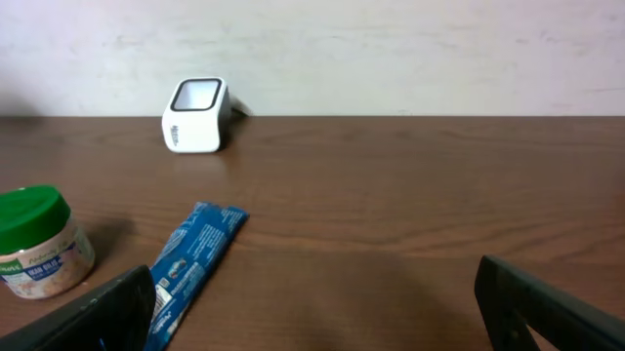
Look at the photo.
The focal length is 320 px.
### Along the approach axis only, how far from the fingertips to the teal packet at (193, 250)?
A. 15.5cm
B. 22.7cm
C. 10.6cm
A. 15.5cm

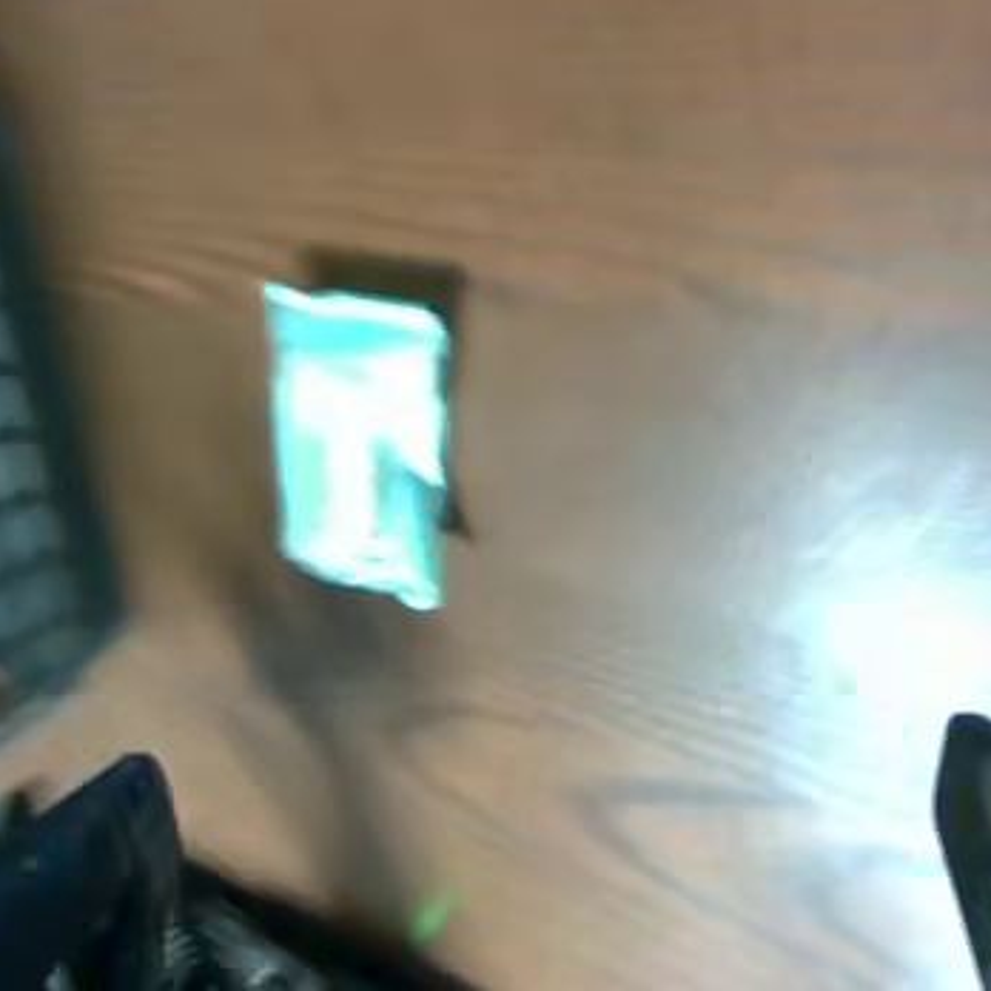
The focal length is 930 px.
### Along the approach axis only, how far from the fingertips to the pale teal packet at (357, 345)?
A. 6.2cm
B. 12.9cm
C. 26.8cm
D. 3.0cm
C. 26.8cm

